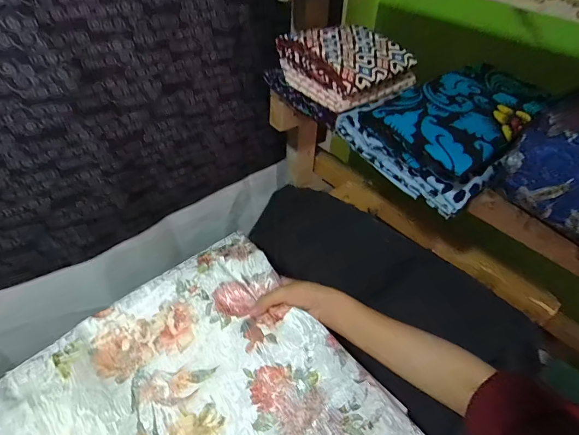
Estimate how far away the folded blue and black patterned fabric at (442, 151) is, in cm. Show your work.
Edges: (489, 65), (398, 188)
Physical span ~ 22.0 cm
Span in pixels = sqrt((489 - 398)**2 + (188 - 65)**2) = 153 px
Focal length ~ 350 px
Depth = focal length * physical span / span in pixels = 350 * 22.0 / 153 = 50.3 cm
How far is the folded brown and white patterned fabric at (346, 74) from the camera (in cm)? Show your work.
Edges: (285, 81), (412, 53)
Physical span ~ 21.2 cm
Span in pixels = sqrt((412 - 285)**2 + (81 - 53)**2) = 130 px
Depth = focal length * physical span / span in pixels = 350 * 21.2 / 130 = 57.1 cm
